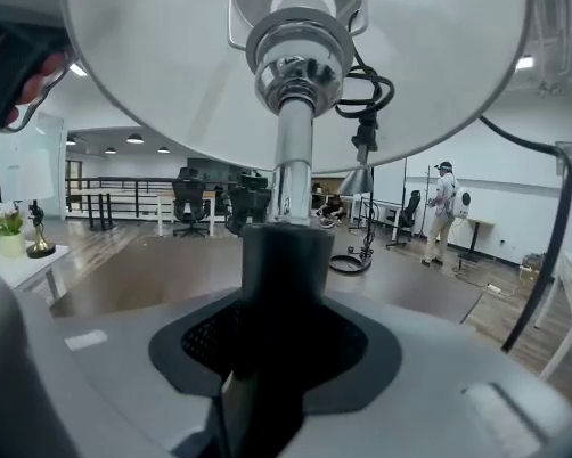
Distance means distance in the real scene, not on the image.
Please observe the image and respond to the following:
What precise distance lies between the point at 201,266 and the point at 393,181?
134.51 inches

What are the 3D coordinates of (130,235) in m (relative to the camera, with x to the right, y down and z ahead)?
(-2.539, 0.183, 2.263)

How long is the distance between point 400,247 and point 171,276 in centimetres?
349.3

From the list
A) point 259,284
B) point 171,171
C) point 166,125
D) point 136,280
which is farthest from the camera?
point 171,171

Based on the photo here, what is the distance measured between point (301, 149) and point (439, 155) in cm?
438.5

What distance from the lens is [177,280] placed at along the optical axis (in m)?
0.427

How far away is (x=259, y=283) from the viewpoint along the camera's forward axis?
7.1 centimetres

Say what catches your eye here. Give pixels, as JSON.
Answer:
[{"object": "shade", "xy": [146, 55]}, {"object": "chrome socket", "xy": [300, 42]}]

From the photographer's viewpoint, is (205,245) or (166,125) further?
(205,245)

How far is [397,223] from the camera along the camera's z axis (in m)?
3.257

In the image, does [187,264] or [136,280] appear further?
[187,264]

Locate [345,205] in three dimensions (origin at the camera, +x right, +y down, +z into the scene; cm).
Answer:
(168.6, -63.3, 468.7)

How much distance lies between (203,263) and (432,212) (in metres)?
4.243

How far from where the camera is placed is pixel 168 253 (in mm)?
575

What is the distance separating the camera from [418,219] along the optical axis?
10.903ft

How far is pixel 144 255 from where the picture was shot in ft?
1.716

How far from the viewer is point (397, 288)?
0.466 m

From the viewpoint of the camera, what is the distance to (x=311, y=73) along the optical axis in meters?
0.070
